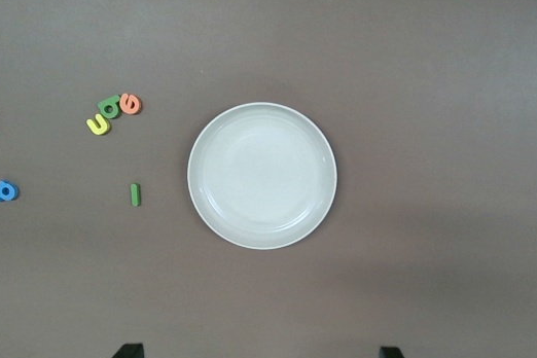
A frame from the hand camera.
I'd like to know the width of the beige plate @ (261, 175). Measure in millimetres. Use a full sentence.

In reality, the beige plate @ (261, 175) is 200 mm wide.

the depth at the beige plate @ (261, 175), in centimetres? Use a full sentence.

The camera is separated from the beige plate @ (261, 175) by 55.0 cm.

